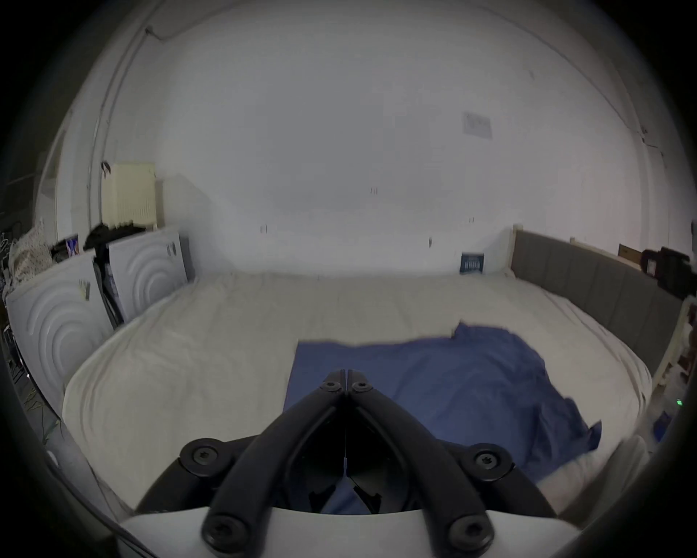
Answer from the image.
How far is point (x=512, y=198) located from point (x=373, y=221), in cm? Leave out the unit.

97.2

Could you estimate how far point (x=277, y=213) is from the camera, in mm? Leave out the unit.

1111

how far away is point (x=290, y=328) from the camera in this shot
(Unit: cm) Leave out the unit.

59.8

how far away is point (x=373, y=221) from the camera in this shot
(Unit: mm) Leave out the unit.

1117

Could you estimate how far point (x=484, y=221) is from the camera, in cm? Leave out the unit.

108.7

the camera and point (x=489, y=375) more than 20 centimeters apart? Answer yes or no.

yes

